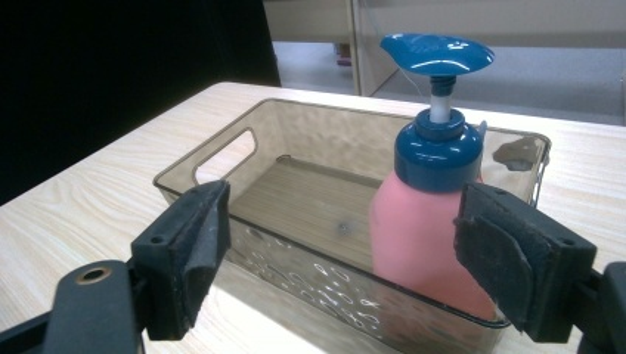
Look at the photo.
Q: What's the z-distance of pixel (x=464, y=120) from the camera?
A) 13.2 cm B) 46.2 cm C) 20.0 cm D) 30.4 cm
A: A
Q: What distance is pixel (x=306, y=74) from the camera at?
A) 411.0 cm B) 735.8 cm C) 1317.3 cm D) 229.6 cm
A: D
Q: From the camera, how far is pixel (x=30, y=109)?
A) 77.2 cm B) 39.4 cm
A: A
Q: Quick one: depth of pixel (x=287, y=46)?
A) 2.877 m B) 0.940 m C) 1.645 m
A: A
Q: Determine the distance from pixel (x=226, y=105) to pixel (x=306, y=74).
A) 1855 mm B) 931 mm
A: A
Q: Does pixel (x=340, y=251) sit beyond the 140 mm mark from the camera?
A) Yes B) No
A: A
